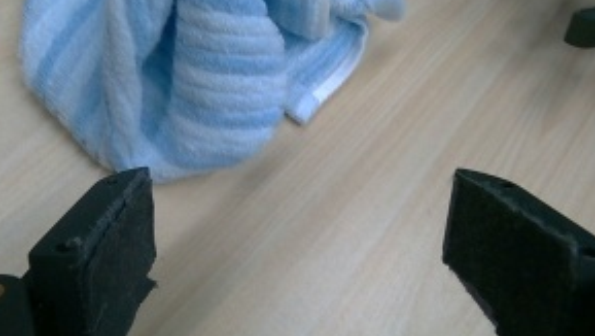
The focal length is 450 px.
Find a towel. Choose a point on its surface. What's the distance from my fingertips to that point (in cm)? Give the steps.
Where the fingertips would meet: at (299, 199), depth ≈ 11.4 cm
Towel: at (206, 36), depth ≈ 13.8 cm
Ahead = object depth - fingertip depth = 13.8 - 11.4 = 2.4 cm
Right of the fingertips ≈ -2.6 cm
Down from the fingertips ≈ -4.9 cm
Total distance = √(ahead² + right² + down²) = √(2.4² + (-2.6)² + (-4.9)²) = 6.0 cm
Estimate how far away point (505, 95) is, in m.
0.248
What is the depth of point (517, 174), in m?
0.229
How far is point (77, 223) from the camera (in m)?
0.075
